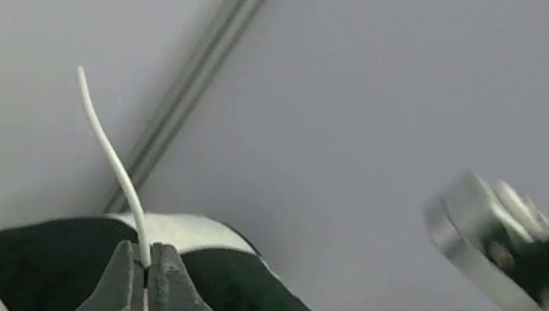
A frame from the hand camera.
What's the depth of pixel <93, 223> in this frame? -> 61.8cm.
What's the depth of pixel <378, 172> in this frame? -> 77.9cm.
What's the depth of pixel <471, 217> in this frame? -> 22.2cm.
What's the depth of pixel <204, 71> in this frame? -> 81.7cm.
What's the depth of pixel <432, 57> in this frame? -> 73.7cm.
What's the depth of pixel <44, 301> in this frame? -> 56.2cm.
